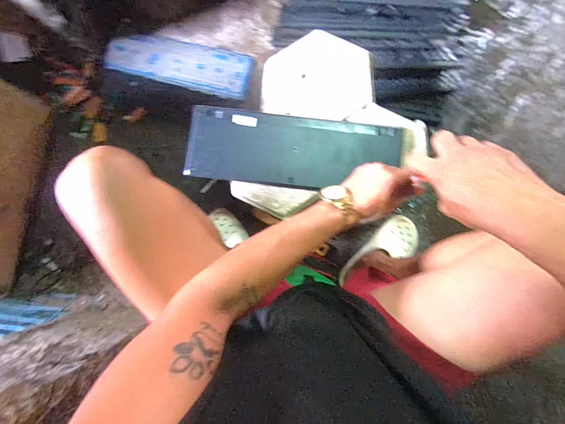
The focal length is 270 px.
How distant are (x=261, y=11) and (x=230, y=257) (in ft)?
2.65

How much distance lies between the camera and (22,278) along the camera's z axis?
0.70 m

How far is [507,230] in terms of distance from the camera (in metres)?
0.24

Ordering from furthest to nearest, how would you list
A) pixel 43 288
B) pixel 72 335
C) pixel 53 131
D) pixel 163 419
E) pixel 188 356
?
1. pixel 53 131
2. pixel 43 288
3. pixel 72 335
4. pixel 188 356
5. pixel 163 419

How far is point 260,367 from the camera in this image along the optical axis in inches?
12.97

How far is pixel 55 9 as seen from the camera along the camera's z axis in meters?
0.65

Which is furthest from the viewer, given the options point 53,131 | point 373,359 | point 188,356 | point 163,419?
point 53,131

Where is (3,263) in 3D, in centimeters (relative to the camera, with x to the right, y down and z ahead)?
(-72.1, 13.3, 68.6)

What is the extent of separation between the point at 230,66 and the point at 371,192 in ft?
2.08

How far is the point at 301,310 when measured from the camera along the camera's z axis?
43.7cm

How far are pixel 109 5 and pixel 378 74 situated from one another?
752mm

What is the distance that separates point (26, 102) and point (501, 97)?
131.1cm

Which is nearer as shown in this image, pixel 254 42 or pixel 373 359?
pixel 373 359

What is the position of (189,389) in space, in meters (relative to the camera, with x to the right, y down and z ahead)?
(-0.074, 0.143, 0.213)

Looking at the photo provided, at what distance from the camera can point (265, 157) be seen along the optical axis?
517mm

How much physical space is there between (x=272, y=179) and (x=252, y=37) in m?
0.54

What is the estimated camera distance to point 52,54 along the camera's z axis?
0.74 meters

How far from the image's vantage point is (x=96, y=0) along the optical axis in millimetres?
692

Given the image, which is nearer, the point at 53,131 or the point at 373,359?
the point at 373,359

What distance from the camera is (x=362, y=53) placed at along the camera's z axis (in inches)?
21.29

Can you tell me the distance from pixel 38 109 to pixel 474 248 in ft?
3.50

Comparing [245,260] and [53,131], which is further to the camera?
[53,131]

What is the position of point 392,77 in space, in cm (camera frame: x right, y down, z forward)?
(30.2, -37.0, 72.9)
